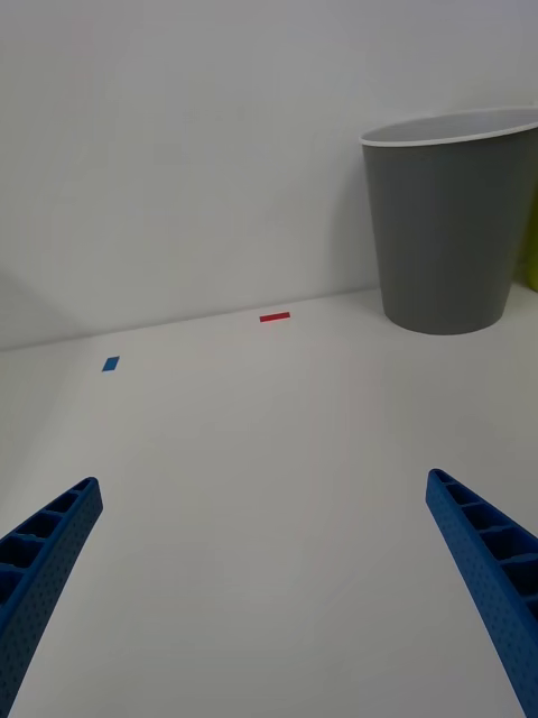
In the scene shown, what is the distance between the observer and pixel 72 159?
0.567m

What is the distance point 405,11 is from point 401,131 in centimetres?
12.7

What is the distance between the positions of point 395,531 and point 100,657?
21.6 centimetres

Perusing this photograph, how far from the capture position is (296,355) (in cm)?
56.0

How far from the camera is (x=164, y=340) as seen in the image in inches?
25.58

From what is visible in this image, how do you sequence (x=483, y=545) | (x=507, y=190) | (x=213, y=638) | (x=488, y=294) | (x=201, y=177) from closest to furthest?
(x=483, y=545) < (x=213, y=638) < (x=507, y=190) < (x=488, y=294) < (x=201, y=177)

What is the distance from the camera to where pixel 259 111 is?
21.77 inches

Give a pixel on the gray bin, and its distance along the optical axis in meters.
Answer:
[454,224], 0.453 meters

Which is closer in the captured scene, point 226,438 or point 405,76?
point 226,438

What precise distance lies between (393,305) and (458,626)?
39.2 centimetres

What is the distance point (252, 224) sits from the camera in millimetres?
626

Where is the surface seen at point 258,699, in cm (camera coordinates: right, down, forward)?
(-0.5, 19.2, 24.8)

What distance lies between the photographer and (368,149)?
0.474 metres

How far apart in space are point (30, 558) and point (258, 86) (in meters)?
0.578

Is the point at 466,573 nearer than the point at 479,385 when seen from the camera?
Yes

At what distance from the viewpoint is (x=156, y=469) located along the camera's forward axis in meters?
0.417

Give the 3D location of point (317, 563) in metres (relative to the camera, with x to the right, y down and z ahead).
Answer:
(0.036, 0.143, 0.311)

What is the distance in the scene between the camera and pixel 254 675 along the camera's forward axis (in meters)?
0.259
